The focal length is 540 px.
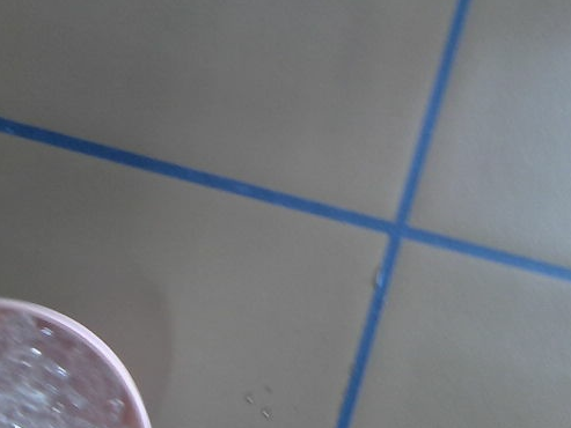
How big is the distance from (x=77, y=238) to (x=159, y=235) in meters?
0.058

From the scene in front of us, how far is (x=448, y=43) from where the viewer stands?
0.415 metres

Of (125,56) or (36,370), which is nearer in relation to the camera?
(36,370)

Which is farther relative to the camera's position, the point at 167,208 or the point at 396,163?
the point at 396,163

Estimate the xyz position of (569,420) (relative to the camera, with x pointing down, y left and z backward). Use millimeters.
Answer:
(166, -227, -444)

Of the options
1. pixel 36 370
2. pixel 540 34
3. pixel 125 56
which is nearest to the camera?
pixel 36 370

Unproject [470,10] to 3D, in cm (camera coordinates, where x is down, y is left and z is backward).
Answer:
(-15.6, -14.2, -41.8)

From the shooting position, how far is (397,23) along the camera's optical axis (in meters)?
0.408

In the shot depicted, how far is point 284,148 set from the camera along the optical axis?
39.6 centimetres

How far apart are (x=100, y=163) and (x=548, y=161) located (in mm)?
343

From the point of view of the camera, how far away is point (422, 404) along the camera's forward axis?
1.383 ft

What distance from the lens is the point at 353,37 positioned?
40.3 centimetres

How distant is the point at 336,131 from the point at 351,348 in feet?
0.541

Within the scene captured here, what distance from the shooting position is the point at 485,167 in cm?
42.4

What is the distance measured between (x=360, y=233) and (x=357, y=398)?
126 mm

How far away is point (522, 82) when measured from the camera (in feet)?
1.400

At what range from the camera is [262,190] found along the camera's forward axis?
1.295 ft

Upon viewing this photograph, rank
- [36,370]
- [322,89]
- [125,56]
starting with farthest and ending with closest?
[322,89]
[125,56]
[36,370]

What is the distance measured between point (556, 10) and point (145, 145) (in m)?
0.336

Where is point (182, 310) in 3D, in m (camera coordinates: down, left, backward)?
(0.071, 0.075, -0.388)

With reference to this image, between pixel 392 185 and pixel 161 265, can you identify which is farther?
pixel 392 185

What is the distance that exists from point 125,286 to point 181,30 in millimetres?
189

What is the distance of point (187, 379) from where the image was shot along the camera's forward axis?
1.280 ft
